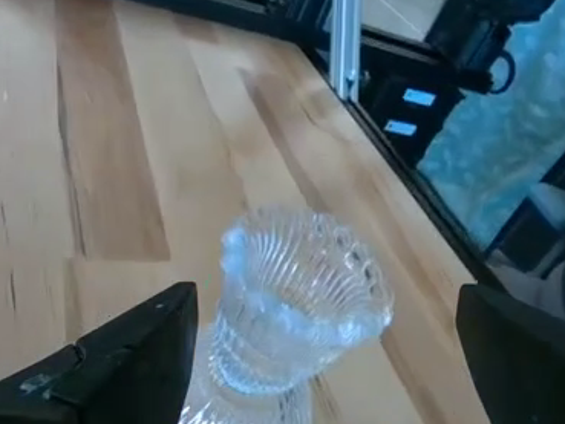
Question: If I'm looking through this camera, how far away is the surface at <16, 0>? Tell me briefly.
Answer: Somewhere near 354 mm.

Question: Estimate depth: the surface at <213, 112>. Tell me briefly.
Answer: Maybe 335 mm.

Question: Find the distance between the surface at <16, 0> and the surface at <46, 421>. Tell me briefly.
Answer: The distance is about 384 mm.

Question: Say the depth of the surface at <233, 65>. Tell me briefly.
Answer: Looks like 412 mm.

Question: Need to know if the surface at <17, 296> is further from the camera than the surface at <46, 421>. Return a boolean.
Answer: True

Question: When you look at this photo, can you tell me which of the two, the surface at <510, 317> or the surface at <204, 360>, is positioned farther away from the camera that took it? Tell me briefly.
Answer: The surface at <204, 360> is farther.

